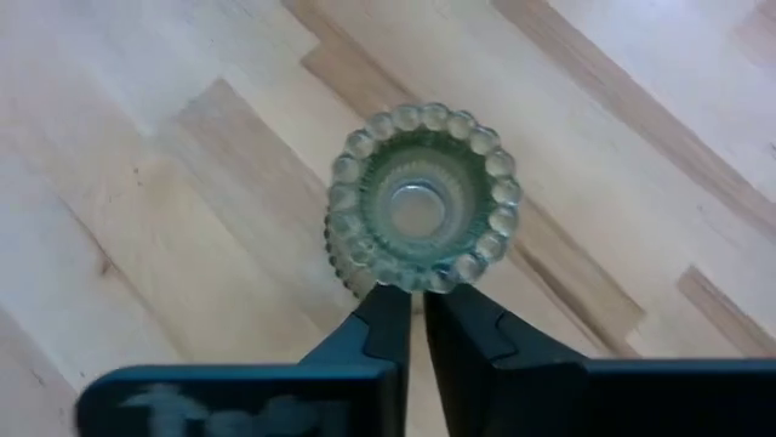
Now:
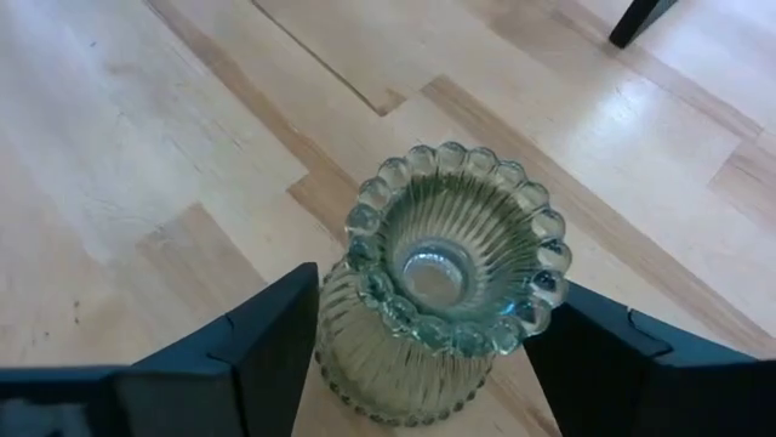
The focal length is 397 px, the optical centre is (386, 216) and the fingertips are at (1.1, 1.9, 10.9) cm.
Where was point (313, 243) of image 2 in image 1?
[328, 111]
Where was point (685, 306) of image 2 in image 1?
[675, 161]
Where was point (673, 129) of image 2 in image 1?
out of view
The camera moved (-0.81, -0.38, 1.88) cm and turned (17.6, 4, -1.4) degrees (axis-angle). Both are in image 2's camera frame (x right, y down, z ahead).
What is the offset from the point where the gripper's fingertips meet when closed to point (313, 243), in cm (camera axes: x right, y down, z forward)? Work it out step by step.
In image 1: (328, 111)
Lens distortion: small
Without the rotation = (328, 111) rotated by (-17.6, -4, 1.4) degrees = (303, 233)
Parallax in x = 303 - 313 = -10 px
Pixels from centre = 303 - 386 = -83 px
Depth = (focal length * move right - pixels from centre * move ahead) / parallax = (397 * (-0.81) - (-83) * 1.88) / (-10) = (-321.57 - (-156.04)) / (-10) = -165.53 / (-10) = 16.6 cm
Right of the camera = (x - centre x) * depth / focal length = (313 - 386) * 16.6 / 397 = -3.1 cm
Down from the camera = (y - centre y) * depth / focal length = (243 - 216) * 16.6 / 397 = 1.1 cm
From the fingertips = (right, down, depth) - fingertips = (-3.1, 1.1, 16.6) - (1.1, 1.9, 10.9) = (-4.2, -0.8, 5.7) cm
Between the fingers? no
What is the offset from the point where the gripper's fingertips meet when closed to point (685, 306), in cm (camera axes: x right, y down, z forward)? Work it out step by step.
In image 1: (675, 161)
Lens distortion: small
Without the rotation = (675, 161) rotated by (-17.6, -4, 1.4) degrees = (636, 290)
Parallax in x = 636 - 685 = -49 px
Pixels from centre = 636 - 386 = 250 px
Depth = (focal length * move right - pixels from centre * move ahead) / parallax = (397 * (-0.81) - 250 * 1.88) / (-49) = (-321.57 - 470) / (-49) = -791.57 / (-49) = 16.2 cm
Right of the camera ~ 12.4 cm
Down from the camera ~ 3.7 cm
From the fingertips = (right, down, depth) - fingertips = (12.4, 3.7, 16.2) - (1.1, 1.9, 10.9) = (11.3, 1.8, 5.3) cm
Between the fingers? no
